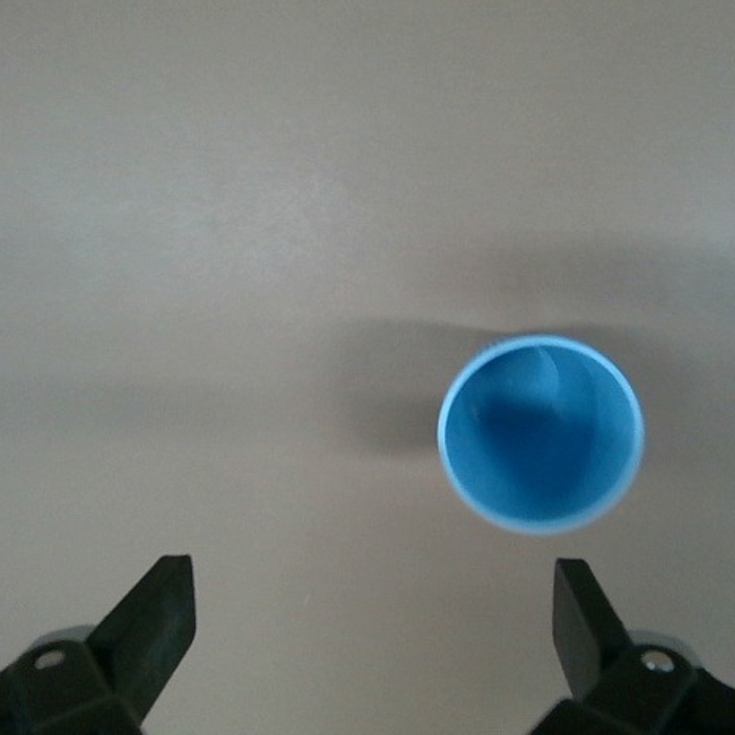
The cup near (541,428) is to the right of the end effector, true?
yes

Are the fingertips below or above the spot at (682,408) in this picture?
In the picture, the fingertips are below the spot at (682,408).

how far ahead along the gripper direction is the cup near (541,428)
18.8 cm along the approach axis.

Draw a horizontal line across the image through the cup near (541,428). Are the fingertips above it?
No.

